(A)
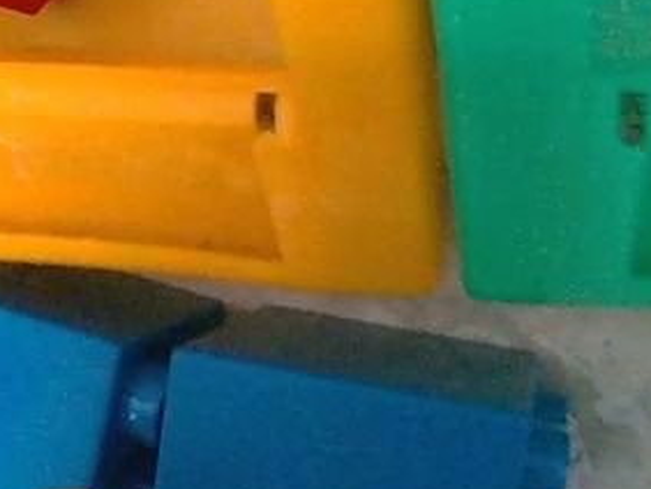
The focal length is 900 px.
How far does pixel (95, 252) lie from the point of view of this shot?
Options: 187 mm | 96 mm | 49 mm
96 mm
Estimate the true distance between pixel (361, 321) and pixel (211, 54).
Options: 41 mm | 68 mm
41 mm
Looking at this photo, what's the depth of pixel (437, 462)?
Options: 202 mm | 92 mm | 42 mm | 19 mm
92 mm
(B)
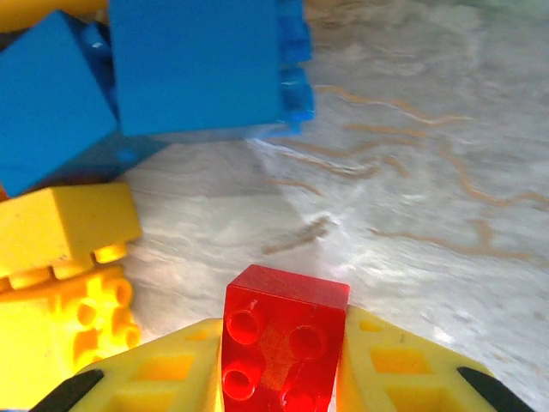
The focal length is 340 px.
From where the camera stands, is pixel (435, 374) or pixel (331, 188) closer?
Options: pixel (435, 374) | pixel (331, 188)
pixel (435, 374)
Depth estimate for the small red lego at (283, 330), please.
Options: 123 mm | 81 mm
81 mm
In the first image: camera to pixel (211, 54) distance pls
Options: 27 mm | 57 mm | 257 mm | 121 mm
121 mm
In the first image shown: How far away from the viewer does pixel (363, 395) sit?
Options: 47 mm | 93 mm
93 mm
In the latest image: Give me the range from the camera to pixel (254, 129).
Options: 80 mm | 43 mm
80 mm
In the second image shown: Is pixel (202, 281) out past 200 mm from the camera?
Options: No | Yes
No
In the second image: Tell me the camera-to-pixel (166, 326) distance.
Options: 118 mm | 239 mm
118 mm
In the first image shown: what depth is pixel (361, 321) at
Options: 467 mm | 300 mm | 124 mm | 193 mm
124 mm
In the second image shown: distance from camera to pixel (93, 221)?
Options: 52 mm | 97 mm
97 mm
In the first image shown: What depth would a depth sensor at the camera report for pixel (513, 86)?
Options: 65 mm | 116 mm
65 mm
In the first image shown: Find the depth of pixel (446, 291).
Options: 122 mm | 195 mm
122 mm
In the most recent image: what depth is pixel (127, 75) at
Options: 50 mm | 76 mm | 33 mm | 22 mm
76 mm
